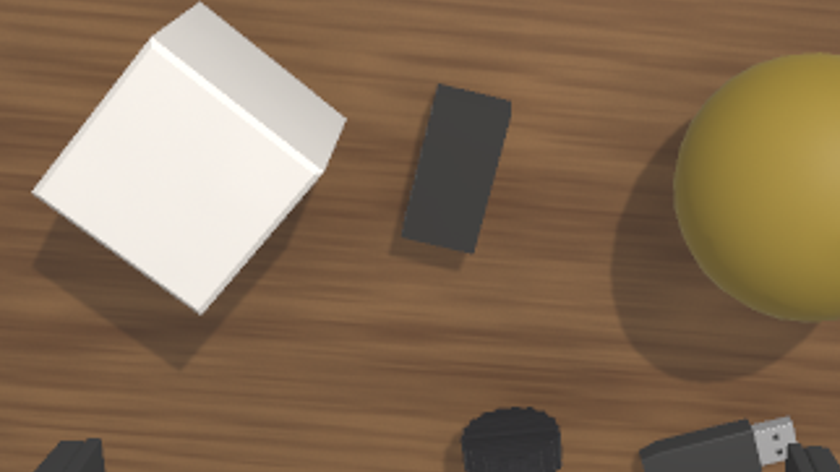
In its own frame, the gripper should go toward the bolt by 1 centimeter right and 8 centimeters down.
The left/right displacement of the plug relative to the tool tip is 7 centimeters right.
Taken left-right from the claw, the cube near (x=194, y=157) is located 6 centimeters left.
The bolt is at a depth of 31 centimeters.
With respect to the fingers, the ball is located on the right.
Along the tool axis, the plug sits beyond the tool tip by 15 centimeters.
